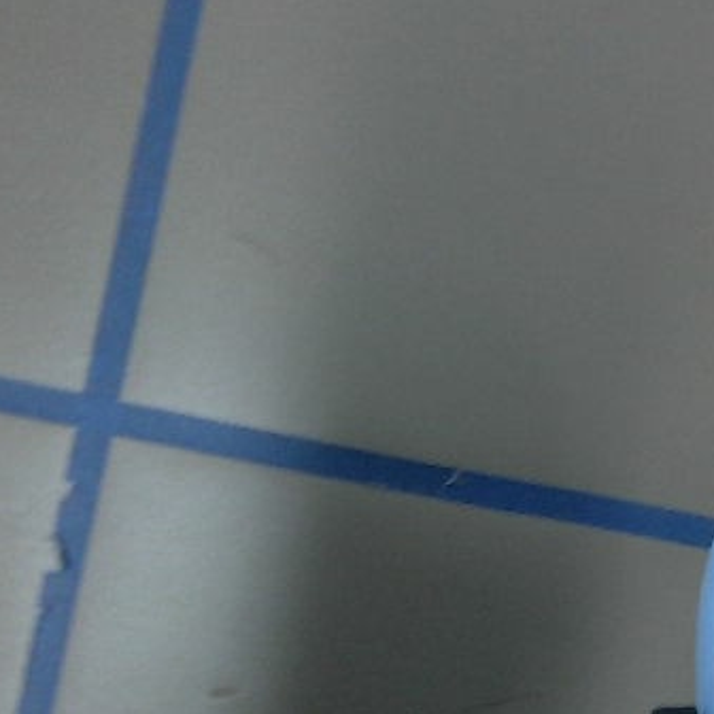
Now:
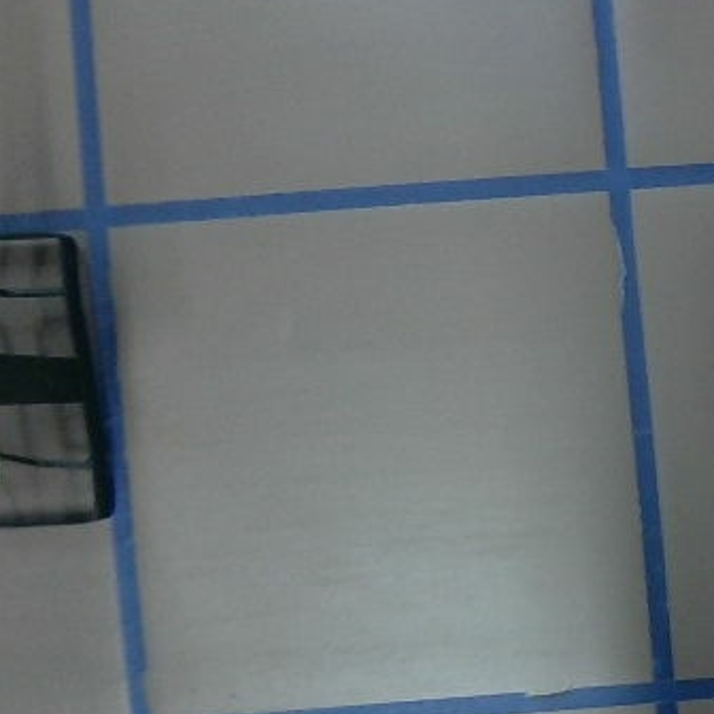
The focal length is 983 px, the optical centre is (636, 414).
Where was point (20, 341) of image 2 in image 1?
out of view
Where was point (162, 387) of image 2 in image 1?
out of view
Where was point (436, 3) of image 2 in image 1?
out of view
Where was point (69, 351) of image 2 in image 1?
out of view
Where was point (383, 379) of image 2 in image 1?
out of view
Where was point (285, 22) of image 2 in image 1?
out of view
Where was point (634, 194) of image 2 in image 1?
out of view
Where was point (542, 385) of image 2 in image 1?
out of view
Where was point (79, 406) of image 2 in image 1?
out of view
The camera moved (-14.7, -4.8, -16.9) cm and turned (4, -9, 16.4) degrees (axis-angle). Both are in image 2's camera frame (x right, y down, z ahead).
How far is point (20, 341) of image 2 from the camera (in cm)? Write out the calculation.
In image 1: out of view, so can't triangulate
Depth: about 45.2 cm
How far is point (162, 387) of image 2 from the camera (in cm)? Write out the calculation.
In image 1: out of view, so can't triangulate
Depth: about 46.0 cm
